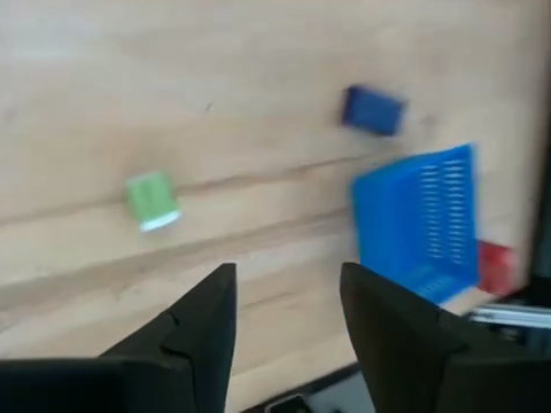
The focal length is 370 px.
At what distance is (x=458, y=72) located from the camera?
0.426 meters

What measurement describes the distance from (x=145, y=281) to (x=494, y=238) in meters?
0.484

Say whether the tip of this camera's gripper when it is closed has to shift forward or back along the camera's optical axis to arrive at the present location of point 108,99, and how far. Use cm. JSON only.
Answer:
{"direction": "forward", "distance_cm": 14.3}

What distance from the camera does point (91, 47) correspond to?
240 millimetres

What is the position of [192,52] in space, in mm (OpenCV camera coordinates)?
(-63, -115, 275)

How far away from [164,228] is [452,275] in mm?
311

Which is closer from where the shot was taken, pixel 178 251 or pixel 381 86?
pixel 178 251

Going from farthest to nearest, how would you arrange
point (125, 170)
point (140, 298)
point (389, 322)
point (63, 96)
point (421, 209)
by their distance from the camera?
point (421, 209)
point (140, 298)
point (125, 170)
point (63, 96)
point (389, 322)

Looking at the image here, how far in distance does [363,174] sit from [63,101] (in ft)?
0.911

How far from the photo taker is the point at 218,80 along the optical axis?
0.951 feet

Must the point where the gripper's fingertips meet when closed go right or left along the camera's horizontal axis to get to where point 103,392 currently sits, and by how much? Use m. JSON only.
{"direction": "left", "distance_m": 0.020}

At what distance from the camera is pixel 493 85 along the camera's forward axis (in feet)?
1.515

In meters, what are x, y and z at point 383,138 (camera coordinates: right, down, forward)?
(0.111, -0.070, 0.391)

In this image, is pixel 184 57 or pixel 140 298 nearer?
pixel 184 57

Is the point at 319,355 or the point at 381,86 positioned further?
the point at 319,355

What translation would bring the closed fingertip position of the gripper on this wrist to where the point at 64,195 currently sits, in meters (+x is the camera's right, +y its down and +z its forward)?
(-0.152, -0.028, 0.142)

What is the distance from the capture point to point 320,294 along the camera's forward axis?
0.397m

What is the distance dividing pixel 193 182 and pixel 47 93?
11.8cm

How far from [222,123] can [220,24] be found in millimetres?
73

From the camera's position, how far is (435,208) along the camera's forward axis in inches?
15.78

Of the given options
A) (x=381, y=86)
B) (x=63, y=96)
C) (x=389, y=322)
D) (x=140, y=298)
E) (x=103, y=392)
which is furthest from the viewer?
(x=381, y=86)

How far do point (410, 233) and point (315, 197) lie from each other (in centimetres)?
14.1

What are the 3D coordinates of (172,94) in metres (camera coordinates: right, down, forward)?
(-0.077, -0.084, 0.274)

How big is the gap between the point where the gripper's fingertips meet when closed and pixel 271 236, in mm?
239

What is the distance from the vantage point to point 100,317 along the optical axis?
0.927 feet

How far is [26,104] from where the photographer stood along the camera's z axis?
0.750ft

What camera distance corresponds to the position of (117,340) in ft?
0.964
